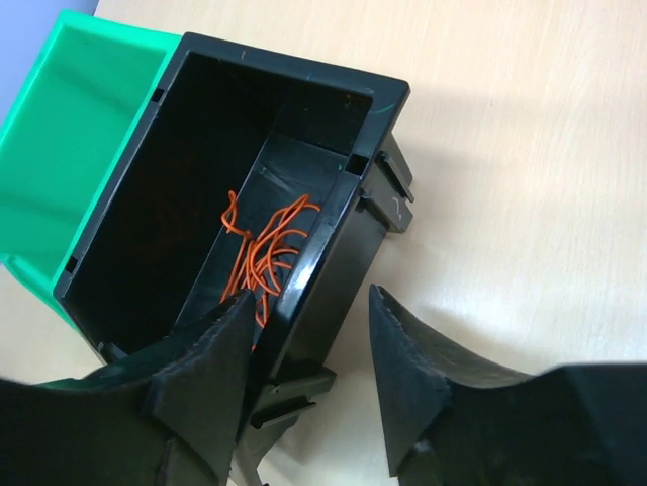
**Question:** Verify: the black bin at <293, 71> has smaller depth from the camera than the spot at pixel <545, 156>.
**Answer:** Yes.

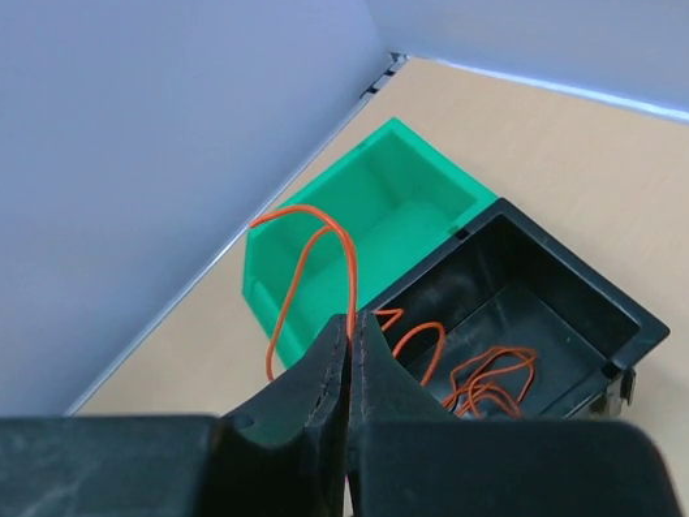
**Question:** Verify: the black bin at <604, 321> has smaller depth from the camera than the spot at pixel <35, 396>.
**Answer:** Yes.

